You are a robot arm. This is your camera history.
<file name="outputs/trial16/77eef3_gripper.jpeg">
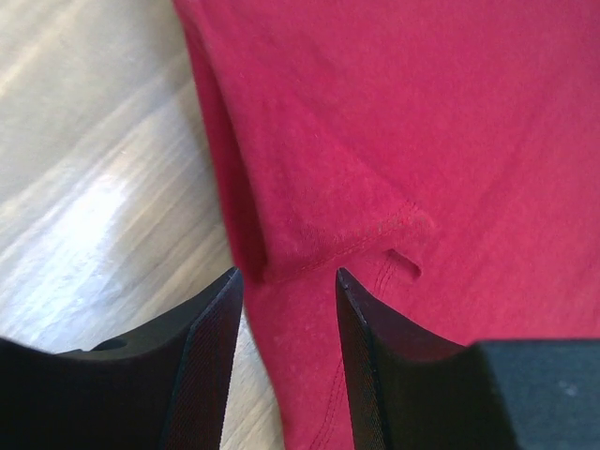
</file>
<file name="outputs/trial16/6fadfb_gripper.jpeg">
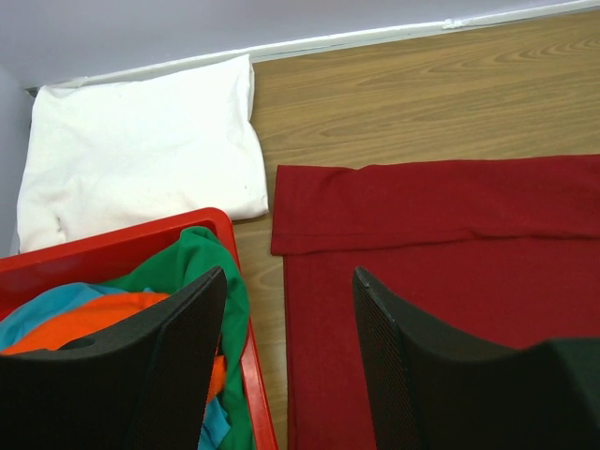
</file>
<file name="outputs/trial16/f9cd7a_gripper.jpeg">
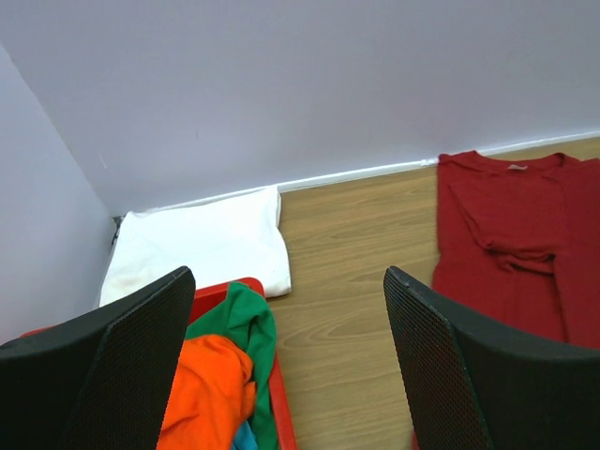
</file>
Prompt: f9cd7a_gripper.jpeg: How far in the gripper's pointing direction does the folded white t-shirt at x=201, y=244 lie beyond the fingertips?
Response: 266 millimeters.

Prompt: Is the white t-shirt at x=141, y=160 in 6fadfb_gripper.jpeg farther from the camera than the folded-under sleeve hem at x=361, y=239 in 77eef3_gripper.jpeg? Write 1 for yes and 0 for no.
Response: 1

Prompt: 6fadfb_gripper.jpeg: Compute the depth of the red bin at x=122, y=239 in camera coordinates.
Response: 316 millimeters.

